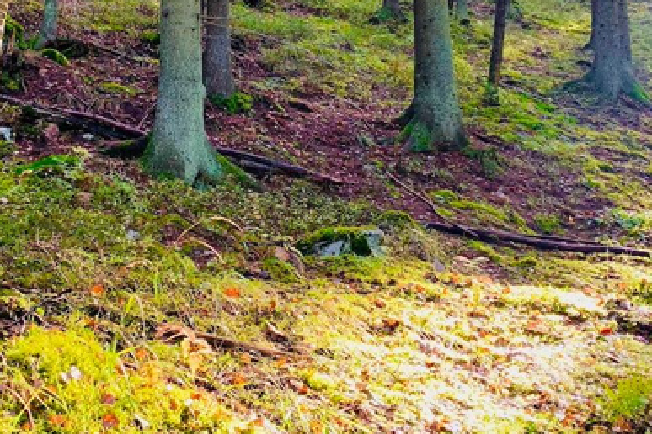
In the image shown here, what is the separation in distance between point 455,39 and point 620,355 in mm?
14487

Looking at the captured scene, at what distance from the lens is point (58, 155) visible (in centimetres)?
666

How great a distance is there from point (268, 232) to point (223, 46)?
172 inches

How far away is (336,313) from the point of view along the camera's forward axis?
4.93 meters

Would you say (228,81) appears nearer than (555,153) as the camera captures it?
Yes

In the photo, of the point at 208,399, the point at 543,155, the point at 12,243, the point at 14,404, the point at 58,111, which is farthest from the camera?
the point at 543,155

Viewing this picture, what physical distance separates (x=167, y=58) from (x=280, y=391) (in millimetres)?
4406

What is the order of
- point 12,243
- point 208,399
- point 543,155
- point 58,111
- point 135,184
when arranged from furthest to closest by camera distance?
point 543,155
point 58,111
point 135,184
point 12,243
point 208,399

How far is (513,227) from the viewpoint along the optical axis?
8.50 meters

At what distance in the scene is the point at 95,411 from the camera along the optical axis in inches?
113

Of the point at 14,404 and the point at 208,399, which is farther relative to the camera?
the point at 208,399

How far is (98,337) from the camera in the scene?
11.7 ft

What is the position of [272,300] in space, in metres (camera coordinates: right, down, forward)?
(-0.43, 0.62, 4.82)

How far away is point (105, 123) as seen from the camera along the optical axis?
25.1ft

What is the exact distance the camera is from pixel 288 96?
1097cm

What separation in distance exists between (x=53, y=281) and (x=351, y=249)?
3.11 metres

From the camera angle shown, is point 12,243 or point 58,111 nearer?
point 12,243

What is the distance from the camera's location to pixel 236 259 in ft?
18.2

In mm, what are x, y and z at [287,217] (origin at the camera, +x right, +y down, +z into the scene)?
(-448, -9, 6810)

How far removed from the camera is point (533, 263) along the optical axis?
7.14 meters

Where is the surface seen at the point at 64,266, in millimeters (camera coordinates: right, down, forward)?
(-1847, 348, 4226)

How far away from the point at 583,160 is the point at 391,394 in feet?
30.3

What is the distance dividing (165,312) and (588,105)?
46.3 ft
